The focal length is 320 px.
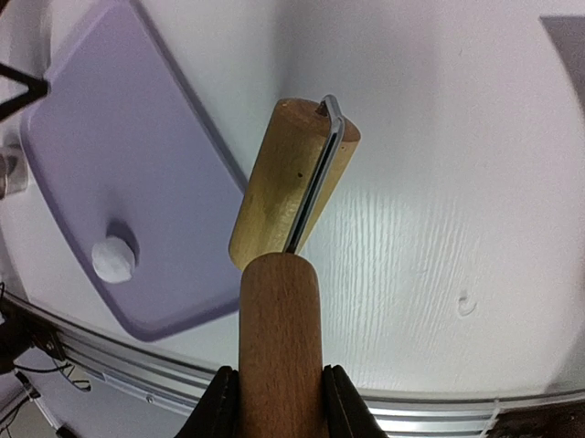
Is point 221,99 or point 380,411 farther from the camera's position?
point 380,411

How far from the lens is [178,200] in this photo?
0.831 feet

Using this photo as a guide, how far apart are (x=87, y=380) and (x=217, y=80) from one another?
19.25 inches

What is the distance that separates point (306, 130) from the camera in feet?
0.40

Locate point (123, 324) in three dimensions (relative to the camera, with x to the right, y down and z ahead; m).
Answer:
(-0.189, 0.123, 0.322)

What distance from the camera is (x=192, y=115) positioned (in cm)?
22.7

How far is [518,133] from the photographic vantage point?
17.5cm

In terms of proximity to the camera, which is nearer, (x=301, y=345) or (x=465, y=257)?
(x=301, y=345)

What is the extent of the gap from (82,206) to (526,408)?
52.5 centimetres

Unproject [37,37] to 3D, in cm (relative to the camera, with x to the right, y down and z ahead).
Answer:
(-28.7, -21.0, 24.1)

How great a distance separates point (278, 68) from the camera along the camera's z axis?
20.3cm

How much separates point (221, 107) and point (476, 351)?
301 millimetres

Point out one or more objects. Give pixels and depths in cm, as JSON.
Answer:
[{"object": "lavender cutting board", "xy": [119, 155], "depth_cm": 25.5}, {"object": "wooden roller", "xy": [292, 183], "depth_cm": 13.2}]

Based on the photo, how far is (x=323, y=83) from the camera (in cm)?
20.0

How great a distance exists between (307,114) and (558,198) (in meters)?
0.21

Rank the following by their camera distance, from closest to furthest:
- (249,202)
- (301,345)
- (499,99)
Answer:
1. (301,345)
2. (249,202)
3. (499,99)

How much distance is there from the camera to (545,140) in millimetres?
170

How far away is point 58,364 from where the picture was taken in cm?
41.7
